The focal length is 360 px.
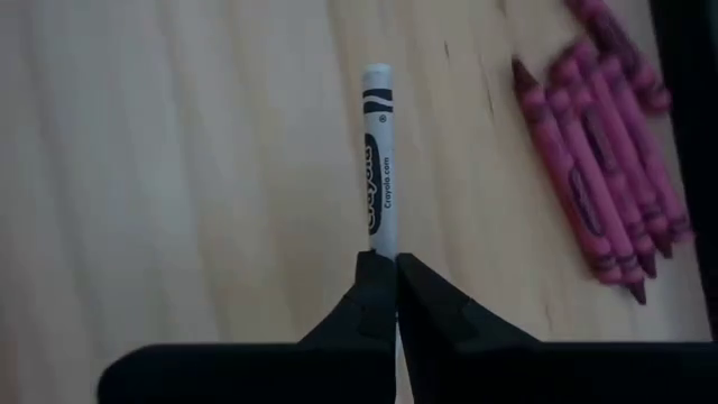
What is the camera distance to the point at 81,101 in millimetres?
115

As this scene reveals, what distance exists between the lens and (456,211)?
0.133 metres

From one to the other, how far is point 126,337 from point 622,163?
0.184 metres

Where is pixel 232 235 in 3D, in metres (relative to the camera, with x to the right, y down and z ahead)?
(-0.043, 0.010, 0.121)

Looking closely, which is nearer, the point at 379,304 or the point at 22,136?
the point at 379,304

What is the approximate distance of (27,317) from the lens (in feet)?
0.367

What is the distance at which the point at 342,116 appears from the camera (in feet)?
0.419

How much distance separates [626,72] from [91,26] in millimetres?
190

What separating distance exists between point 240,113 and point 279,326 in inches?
2.86

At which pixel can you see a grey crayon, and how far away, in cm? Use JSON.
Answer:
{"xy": [381, 163], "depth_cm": 10.0}

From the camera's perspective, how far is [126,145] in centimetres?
11.7

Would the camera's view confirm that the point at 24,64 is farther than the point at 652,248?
No

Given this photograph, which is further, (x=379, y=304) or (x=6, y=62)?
(x=6, y=62)

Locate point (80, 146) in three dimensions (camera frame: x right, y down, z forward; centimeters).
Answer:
(-9.0, -1.8, 11.5)

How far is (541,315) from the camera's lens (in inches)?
5.39

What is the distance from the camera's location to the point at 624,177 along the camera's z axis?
0.137m

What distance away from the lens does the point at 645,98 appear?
5.50 inches

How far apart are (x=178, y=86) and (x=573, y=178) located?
14.2 centimetres
